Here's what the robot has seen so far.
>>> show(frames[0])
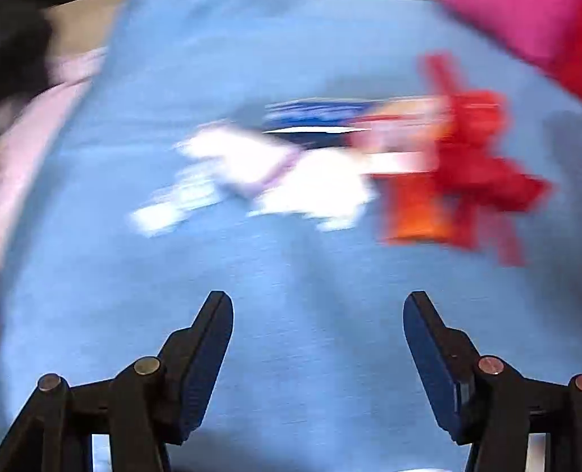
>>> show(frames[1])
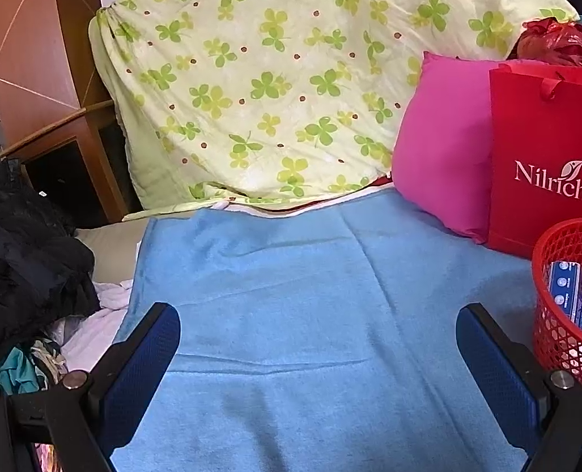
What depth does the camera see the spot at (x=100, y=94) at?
Approximately 105.1 centimeters.
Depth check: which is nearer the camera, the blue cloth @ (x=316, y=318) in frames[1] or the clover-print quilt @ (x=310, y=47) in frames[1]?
Pretty sure it's the blue cloth.
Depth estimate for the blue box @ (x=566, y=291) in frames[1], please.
The blue box @ (x=566, y=291) in frames[1] sits about 31.3 centimeters away.
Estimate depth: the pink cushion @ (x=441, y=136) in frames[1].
About 65.3 centimeters.
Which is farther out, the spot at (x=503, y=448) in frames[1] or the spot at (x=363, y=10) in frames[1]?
Probably the spot at (x=363, y=10) in frames[1].
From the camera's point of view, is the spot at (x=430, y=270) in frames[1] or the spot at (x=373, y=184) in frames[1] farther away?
Probably the spot at (x=373, y=184) in frames[1].
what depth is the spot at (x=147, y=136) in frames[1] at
Maybe 113.8 centimeters.
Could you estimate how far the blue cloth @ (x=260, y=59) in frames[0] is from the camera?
45.5 centimeters from the camera.
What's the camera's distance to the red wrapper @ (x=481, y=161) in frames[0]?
It's roughly 24.6 centimeters from the lens.
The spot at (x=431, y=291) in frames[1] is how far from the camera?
It's roughly 54.7 centimeters from the lens.
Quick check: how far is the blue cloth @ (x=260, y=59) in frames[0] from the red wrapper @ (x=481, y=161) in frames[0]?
Just about 35.0 centimeters.
